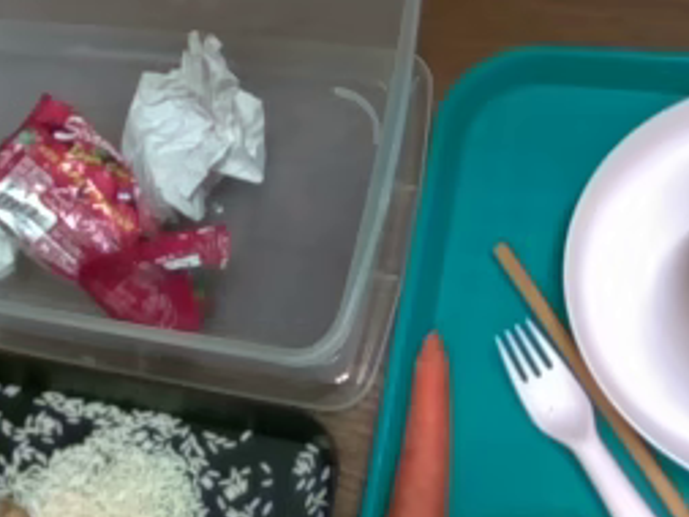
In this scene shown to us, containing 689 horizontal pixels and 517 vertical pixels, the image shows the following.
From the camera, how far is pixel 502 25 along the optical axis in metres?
0.472

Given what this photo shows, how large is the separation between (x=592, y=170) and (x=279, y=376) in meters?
0.177

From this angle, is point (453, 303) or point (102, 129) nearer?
point (453, 303)

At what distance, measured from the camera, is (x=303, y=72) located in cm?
46.7

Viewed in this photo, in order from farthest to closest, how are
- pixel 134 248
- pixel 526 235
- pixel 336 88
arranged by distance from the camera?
1. pixel 336 88
2. pixel 526 235
3. pixel 134 248

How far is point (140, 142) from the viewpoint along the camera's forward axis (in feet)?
1.406

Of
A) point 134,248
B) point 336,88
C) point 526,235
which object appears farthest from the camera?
point 336,88

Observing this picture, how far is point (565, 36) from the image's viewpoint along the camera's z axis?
0.466 m

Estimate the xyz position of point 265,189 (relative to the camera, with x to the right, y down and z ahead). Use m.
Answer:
(-0.042, -0.036, 0.456)

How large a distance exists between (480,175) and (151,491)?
219mm

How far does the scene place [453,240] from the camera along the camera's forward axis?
0.433 metres

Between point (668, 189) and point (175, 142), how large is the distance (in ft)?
0.746

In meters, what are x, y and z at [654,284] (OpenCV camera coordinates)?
(0.135, 0.012, 0.411)

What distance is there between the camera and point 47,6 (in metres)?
0.456

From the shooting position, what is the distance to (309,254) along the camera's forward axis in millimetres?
441

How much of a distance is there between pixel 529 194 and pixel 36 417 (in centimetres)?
26.6

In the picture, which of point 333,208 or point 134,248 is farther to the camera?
point 333,208

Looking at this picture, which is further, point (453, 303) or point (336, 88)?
point (336, 88)

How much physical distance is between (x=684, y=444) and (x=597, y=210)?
107 mm

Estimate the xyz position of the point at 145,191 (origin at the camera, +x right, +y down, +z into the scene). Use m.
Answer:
(-0.096, -0.032, 0.417)

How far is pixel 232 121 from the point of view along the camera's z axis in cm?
41.9

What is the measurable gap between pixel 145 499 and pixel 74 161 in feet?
0.541

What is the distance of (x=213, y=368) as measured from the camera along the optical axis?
0.418m
